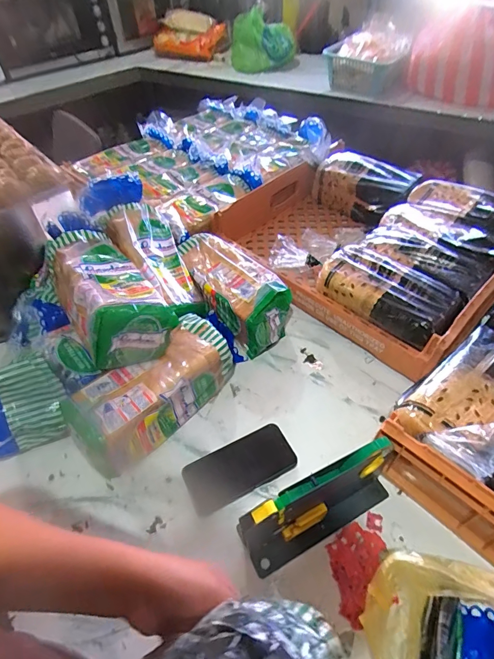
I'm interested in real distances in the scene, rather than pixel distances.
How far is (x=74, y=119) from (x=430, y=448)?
5.287 ft

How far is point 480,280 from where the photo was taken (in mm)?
683

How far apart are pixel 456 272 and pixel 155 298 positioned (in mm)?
545

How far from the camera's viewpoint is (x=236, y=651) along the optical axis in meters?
0.210

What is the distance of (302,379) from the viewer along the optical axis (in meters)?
0.692

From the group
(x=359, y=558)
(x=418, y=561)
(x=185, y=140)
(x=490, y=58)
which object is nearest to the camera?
(x=418, y=561)

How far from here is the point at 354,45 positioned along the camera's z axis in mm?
1799

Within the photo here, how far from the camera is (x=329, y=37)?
2.139 metres

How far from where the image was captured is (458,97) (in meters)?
1.592

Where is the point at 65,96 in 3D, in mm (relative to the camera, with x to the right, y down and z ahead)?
(-978, -1257, 2043)

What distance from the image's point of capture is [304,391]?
2.226ft

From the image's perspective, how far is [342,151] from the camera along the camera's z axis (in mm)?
1066

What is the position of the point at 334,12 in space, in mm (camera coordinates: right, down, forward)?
(471, -1700, 2030)

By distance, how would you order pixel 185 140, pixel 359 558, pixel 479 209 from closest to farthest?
pixel 359 558
pixel 479 209
pixel 185 140

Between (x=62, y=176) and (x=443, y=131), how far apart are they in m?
1.825

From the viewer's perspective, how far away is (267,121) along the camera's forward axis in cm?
116.5

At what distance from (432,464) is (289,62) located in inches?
95.57

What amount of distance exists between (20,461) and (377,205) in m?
0.930

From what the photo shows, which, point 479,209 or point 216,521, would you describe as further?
point 479,209

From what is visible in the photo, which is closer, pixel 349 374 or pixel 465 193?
pixel 349 374

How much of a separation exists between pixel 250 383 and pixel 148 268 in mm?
275

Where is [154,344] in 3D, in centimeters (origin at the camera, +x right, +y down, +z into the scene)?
(-14.8, 2.4, 60.6)

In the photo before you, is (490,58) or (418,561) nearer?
(418,561)
